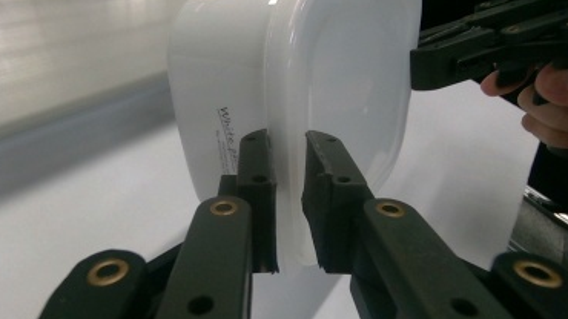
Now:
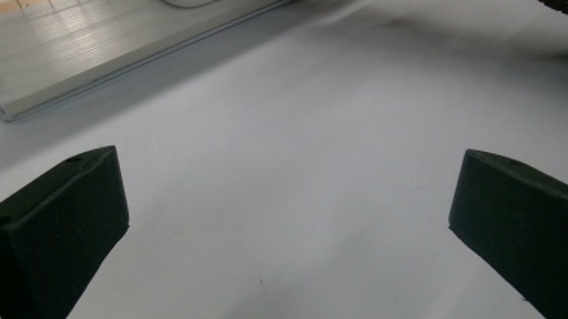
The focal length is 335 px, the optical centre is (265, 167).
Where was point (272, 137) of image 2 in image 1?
hidden
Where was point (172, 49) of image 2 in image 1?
[25, 132]
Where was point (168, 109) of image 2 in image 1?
[5, 237]
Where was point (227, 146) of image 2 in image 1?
hidden
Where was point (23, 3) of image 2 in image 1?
out of view
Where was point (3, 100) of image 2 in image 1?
out of view
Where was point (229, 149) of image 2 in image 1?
hidden
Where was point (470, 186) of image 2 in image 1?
on the gripper
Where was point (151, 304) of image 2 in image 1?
out of view
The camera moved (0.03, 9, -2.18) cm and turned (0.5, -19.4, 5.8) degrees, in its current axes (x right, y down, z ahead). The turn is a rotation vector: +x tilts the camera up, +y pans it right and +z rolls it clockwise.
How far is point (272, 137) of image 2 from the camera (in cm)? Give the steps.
Match in image 1: hidden, so can't triangulate
Depth by eye: about 21.0 cm
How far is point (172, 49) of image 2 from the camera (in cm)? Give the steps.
Match in image 1: (25, 132)
Lens distortion: small
Corrected for the turn = (25, 132) rotated by (-0.5, 19.4, -5.8) degrees = (166, 156)
Shift in y = 156 - 49 = 107 px
Pixels from centre = 156 - 167 = -11 px
Depth = (focal length * move down - pixels from centre * move ahead) / shift = (335 * 9 - (-11) * (-2.18)) / 107 = (3015 - 23.98) / 107 = 2991.02 / 107 = 28.0 cm
